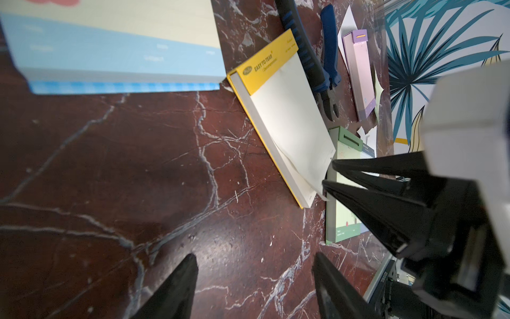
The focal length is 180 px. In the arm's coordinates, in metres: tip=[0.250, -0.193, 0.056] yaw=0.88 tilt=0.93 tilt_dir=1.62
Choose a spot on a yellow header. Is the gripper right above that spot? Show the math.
Yellow header: at (255, 71)
Where the gripper would land: (212, 240)
Error right in the picture ≈ 0.024 m
Error up in the picture ≈ 0.118 m
Picture right, in the arm's axes = (cos(yaw), sin(yaw)) = (cos(0.88), sin(0.88)) = (0.637, 0.771)
Picture up, in the arm's axes = (-sin(yaw), cos(yaw)) = (-0.771, 0.637)
Move = error right × picture right + error up × picture up = 0.024 × (0.637, 0.771) + 0.118 × (-0.771, 0.637) = (-0.076, 0.094) m
New position = tip + move = (0.250, -0.193) + (-0.076, 0.094) = (0.174, -0.099) m
Distance to move = √((-0.076)² + 0.094²) = 0.121 m
Lined up (within 0.02 m)? 0.121 ≥ 0.02, so no
